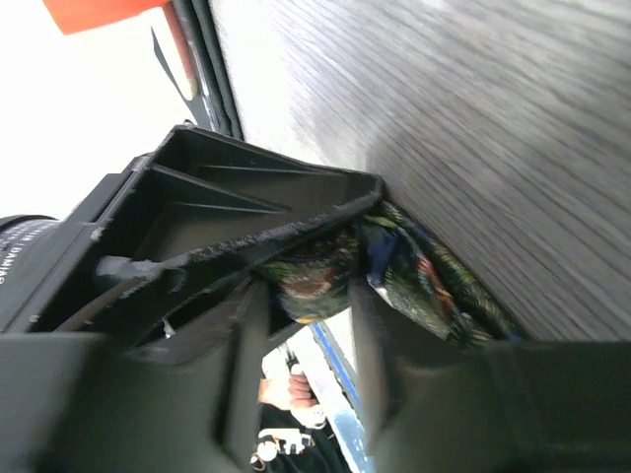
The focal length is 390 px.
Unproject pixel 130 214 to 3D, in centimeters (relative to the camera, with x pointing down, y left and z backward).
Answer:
(-0.7, 6.0, -12.4)

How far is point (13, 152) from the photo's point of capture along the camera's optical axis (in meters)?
0.730

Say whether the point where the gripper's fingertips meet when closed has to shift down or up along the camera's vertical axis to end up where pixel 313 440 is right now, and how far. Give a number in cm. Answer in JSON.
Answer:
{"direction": "down", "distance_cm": 47.4}

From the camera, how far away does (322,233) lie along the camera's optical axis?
0.138m

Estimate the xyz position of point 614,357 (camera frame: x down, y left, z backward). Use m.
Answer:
(0.011, -0.026, -0.034)

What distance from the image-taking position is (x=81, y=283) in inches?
4.14

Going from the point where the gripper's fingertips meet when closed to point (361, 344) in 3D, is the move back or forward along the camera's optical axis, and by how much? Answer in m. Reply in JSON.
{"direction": "back", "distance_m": 0.041}

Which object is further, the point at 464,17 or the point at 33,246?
the point at 33,246

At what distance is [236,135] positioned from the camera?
36.1 cm

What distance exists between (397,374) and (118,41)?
0.778 m

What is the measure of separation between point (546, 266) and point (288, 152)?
0.610ft

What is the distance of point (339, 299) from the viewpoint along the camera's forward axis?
15.3cm

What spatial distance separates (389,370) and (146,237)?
0.099 m

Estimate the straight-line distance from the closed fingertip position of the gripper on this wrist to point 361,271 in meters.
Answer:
0.020

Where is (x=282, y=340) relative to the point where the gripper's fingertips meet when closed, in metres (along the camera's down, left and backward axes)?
(0.027, 0.012, -0.019)

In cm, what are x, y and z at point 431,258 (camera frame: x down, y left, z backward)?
(0.7, -3.8, -12.8)

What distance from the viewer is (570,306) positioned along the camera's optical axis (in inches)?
3.39

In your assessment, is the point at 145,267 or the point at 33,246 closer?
the point at 145,267

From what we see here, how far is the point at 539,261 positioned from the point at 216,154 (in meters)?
0.118

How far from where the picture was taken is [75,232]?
0.403 feet

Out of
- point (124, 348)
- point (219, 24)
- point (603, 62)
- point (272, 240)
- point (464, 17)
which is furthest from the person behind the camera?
point (219, 24)

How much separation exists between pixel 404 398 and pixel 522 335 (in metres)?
0.064

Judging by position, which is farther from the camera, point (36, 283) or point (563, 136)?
point (36, 283)

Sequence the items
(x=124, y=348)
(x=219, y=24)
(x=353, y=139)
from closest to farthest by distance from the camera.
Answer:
1. (x=124, y=348)
2. (x=353, y=139)
3. (x=219, y=24)

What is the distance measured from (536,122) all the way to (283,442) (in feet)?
3.262

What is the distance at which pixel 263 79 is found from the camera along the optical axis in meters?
0.230

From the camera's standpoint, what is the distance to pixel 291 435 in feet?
3.036
